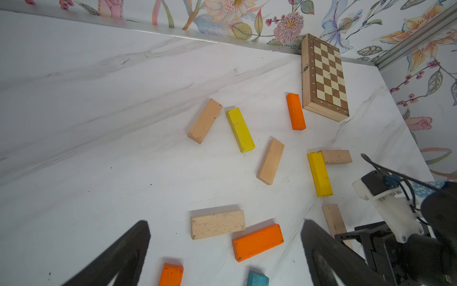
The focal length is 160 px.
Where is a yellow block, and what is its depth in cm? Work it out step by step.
Location: (235, 118)
Edge pixels: (232, 109), (248, 150)
Span in pixels = sqrt((248 - 232)^2 + (150 - 109)^2) = 44 px
Real span: about 8.7 cm
Depth = focal length * real span / span in pixels = 160 * 8.7 / 44 = 31.6 cm
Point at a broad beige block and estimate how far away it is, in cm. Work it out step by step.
Location: (210, 225)
Edge pixels: (191, 228), (244, 220)
Span in pixels = sqrt((244 - 191)^2 + (228 - 220)^2) = 54 px
Real span: about 8.7 cm
Depth = focal length * real span / span in pixels = 160 * 8.7 / 54 = 25.8 cm
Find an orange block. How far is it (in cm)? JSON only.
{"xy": [257, 241], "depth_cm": 26.7}
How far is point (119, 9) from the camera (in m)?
0.353
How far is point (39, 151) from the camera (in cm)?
23.3
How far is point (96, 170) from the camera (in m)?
0.246
